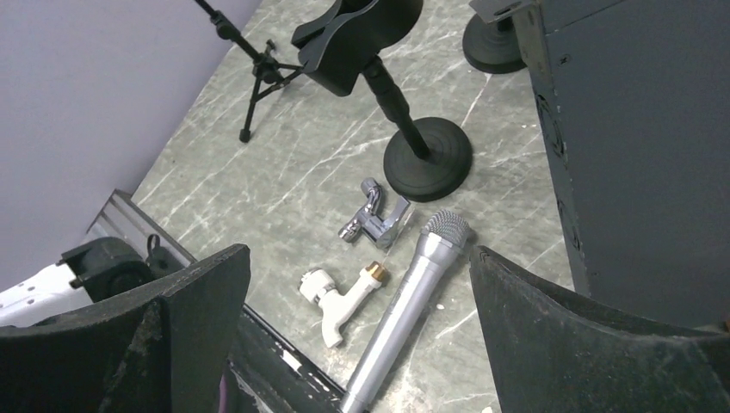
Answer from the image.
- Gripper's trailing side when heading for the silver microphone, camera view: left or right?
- left
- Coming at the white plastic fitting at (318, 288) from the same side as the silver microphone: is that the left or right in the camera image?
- right
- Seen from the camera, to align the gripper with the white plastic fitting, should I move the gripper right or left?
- left
